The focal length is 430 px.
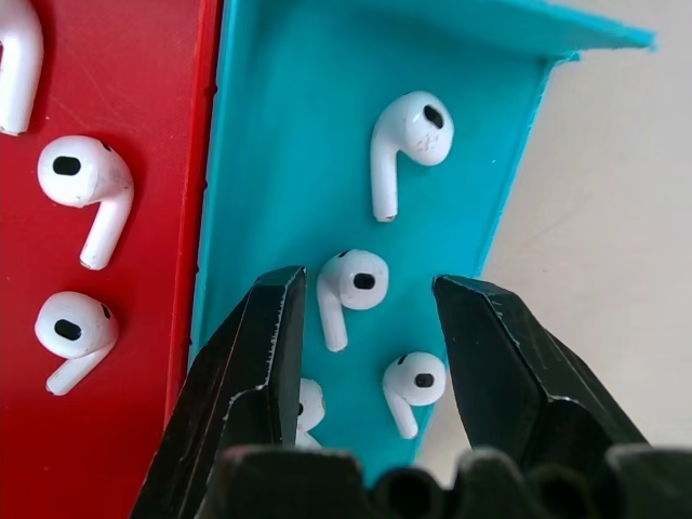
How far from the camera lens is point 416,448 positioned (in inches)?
5.42

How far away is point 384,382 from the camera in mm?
125

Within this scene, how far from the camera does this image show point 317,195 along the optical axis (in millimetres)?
104

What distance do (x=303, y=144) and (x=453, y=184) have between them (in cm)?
3.9

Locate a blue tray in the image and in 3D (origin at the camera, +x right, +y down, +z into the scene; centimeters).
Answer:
(270, 130), at (-1.6, -2.9, 9.7)

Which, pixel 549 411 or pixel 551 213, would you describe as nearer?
pixel 549 411

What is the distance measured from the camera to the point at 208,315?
10.7 centimetres

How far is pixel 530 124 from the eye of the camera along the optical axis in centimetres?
10.5

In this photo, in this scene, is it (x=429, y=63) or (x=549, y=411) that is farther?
(x=429, y=63)

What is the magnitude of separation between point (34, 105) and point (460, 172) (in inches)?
3.86

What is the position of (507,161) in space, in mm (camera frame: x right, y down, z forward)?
(43, -24, 108)

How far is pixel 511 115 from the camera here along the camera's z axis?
10.4cm

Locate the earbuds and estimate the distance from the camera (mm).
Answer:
[349, 284], 107 mm

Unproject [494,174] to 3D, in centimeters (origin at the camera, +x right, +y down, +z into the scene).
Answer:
(3.9, -2.1, 10.9)

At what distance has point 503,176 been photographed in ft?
0.361

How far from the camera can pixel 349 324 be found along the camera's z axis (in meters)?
0.119

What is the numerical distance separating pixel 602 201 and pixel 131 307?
0.433ft

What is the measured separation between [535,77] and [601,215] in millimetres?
47

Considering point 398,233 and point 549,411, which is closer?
point 549,411
